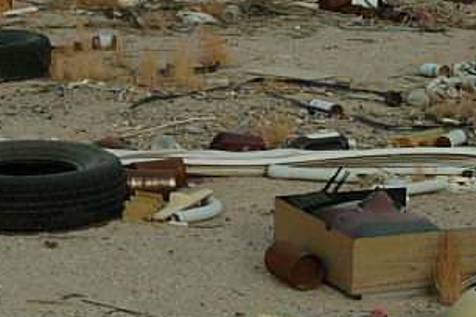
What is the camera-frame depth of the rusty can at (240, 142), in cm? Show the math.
Edge pixels: (210, 142), (266, 146)
Actual size parallel to the image plane ≈ 31.6 cm
Size in pixels = √((266 - 210)² + (146 - 142)²) = 56 px
Focal length ≈ 1360 px
Distance = focal length × actual size / size in pixels = 1360 × 31.6 / 56 = 767.4 cm
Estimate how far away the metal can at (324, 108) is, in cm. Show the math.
Edge pixels: (305, 103), (344, 112)
Actual size parallel to the image plane ≈ 25.6 cm
Size in pixels = √((344 - 305)² + (112 - 103)²) = 40 px
Distance = focal length × actual size / size in pixels = 1360 × 25.6 / 40 = 870.4 cm
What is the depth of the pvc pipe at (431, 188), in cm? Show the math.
Edge pixels: (406, 190), (451, 183)
Actual size parallel to the image plane ≈ 23.8 cm
Size in pixels = √((451 - 406)² + (190 - 183)²) = 46 px
Distance = focal length × actual size / size in pixels = 1360 × 23.8 / 46 = 703.7 cm
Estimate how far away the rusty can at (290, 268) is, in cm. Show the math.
Edge pixels: (265, 251), (324, 282)
Actual size parallel to the image plane ≈ 27.7 cm
Size in pixels = √((324 - 265)² + (282 - 251)²) = 67 px
Distance = focal length × actual size / size in pixels = 1360 × 27.7 / 67 = 562.3 cm
